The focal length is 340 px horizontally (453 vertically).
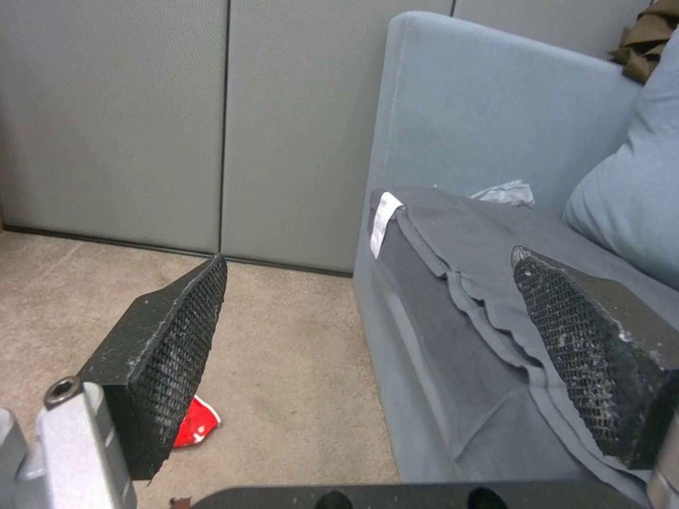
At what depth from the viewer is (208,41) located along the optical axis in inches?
33.63

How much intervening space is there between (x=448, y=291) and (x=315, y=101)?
2.143 ft

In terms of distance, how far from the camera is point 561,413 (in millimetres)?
247

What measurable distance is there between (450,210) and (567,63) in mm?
428

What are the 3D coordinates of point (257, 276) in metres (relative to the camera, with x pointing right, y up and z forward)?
(-0.255, -0.050, 1.071)

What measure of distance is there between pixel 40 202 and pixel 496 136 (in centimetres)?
124.8

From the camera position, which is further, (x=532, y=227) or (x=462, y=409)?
(x=532, y=227)

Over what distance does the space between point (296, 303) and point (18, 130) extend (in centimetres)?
81.6

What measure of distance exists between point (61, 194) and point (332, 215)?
78.1 centimetres

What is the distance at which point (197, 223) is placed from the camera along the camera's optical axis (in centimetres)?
105.1

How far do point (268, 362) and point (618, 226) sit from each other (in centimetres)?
72.0

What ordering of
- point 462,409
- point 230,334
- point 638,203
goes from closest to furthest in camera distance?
point 462,409, point 638,203, point 230,334

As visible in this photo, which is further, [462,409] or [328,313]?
[328,313]

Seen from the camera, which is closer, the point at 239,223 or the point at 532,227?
the point at 532,227

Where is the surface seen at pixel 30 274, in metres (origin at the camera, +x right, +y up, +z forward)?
(-0.769, -0.035, 0.850)

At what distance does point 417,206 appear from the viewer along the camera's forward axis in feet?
1.978

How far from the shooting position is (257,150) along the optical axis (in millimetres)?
980

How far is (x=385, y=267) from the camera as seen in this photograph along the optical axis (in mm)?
590

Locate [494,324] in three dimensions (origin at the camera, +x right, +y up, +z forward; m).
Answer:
(0.149, -0.050, 0.328)

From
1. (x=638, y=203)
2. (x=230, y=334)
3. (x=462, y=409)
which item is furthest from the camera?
(x=230, y=334)

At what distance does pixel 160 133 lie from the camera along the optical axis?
36.90 inches

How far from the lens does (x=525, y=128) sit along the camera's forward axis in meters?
0.806

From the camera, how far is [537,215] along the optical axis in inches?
29.26
